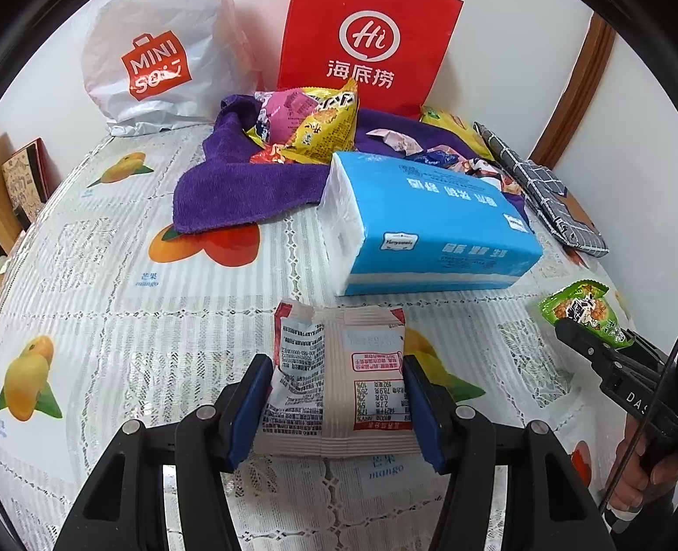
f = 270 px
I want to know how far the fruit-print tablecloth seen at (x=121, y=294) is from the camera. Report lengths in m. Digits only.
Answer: 0.128
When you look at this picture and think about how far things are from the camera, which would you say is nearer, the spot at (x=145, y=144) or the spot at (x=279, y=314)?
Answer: spot at (x=279, y=314)
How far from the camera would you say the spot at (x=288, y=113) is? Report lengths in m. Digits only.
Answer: 0.218
